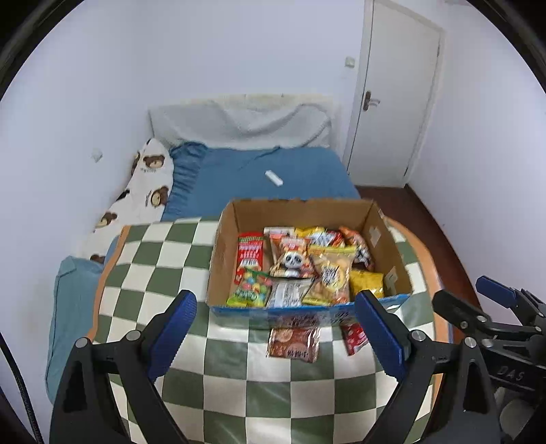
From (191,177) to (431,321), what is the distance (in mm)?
1375

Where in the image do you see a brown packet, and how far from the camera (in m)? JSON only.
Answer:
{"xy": [293, 344], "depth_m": 0.328}

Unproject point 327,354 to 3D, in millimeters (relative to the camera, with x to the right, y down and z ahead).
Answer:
(93, 220, 315)

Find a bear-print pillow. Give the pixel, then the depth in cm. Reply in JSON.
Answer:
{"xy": [150, 184], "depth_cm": 106.7}

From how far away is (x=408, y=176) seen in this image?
1.892 meters

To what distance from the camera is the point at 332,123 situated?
1.434 meters

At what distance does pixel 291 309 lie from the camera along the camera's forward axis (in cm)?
27.3

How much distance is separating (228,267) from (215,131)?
4.447 ft

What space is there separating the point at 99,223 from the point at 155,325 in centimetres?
111.4

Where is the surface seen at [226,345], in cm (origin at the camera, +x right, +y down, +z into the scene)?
(-8.6, 20.8, 32.9)

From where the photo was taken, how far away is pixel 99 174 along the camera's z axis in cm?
81.0

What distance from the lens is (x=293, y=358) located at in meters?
0.319

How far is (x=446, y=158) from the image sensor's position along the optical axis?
52.87 inches

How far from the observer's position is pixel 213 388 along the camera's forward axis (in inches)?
10.79

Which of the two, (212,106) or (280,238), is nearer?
(280,238)

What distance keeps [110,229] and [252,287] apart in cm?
89.5

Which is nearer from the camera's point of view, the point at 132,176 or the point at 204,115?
the point at 132,176

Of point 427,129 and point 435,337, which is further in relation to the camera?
point 427,129

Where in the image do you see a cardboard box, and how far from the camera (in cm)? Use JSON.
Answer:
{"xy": [222, 239], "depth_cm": 38.9}

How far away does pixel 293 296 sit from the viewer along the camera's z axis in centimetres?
34.7

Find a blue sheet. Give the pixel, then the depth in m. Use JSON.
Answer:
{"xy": [273, 164], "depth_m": 1.371}

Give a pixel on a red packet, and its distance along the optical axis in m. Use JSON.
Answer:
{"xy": [355, 338], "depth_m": 0.320}

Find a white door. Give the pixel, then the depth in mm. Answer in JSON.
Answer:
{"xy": [396, 96], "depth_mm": 1302}
